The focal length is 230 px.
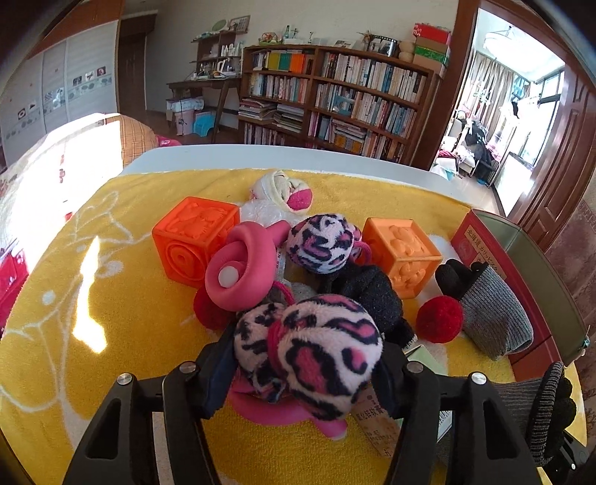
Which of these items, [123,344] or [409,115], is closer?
[123,344]

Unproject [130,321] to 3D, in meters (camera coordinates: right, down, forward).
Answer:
(-0.135, 0.046, 0.140)

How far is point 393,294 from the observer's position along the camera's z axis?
0.15 m

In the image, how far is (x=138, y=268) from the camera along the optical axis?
0.18 meters

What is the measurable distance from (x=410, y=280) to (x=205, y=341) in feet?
0.55

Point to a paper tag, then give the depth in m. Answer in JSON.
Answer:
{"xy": [376, 421], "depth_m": 0.098}

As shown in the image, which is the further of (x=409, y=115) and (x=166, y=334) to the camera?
(x=409, y=115)

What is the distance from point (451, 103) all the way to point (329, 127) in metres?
0.91

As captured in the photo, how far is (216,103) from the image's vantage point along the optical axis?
2197 mm

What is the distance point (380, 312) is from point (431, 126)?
5.248 ft

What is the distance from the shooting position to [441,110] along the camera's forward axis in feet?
3.41

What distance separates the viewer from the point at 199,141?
2.13 m

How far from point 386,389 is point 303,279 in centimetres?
10.2

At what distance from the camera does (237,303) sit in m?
0.11

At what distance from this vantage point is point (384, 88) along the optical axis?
1077 mm

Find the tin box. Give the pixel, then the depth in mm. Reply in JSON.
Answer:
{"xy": [480, 243], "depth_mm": 220}

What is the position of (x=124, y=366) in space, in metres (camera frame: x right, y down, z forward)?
(-0.126, 0.074, 0.115)

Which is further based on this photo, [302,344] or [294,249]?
[294,249]

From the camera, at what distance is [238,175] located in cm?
31.8
